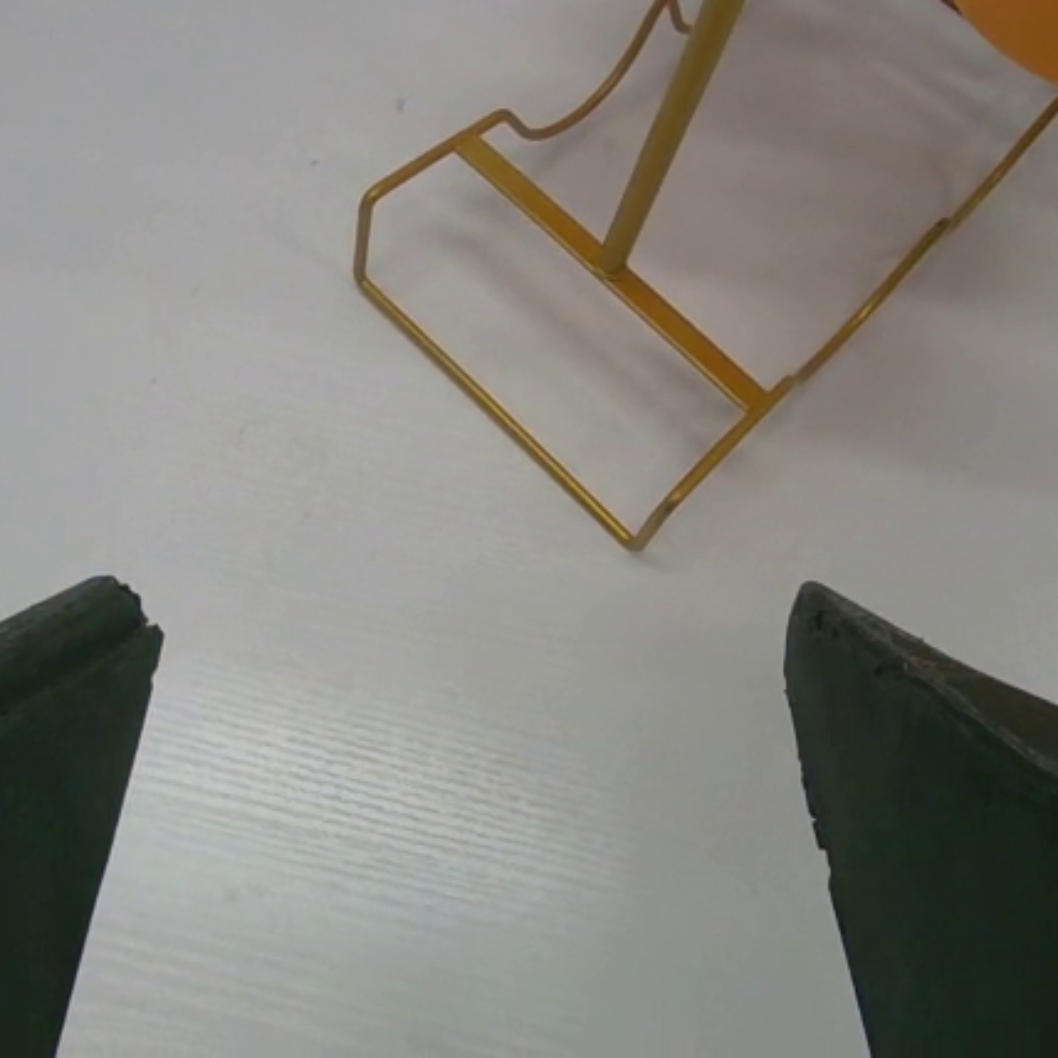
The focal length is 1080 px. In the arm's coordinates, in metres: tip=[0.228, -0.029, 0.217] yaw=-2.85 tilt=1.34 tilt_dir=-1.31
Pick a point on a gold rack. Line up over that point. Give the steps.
Gold rack: pixel (587, 243)
Where the gripper would land: (410, 819)
Offset right in the image ≈ 0.053 m
Offset up in the image ≈ 0.191 m
Image right, in the arm's axes = (cos(yaw), sin(yaw)) = (cos(-2.85), sin(-2.85)) = (-0.958, -0.287)
Image up, in the arm's axes = (-sin(yaw), cos(yaw)) = (0.287, -0.958)
Move = offset right × image right + offset up × image up = 0.053 × (-0.958, -0.287) + 0.191 × (0.287, -0.958) = (0.004, -0.198) m
Goal = tip + move = (0.228, -0.029) + (0.004, -0.198) = (0.232, -0.227) m
Length of the move = √(0.004² + (-0.198)²) = 0.198 m
Lined up before moving (within 0.02 m)? 0.198 ≥ 0.02, so no
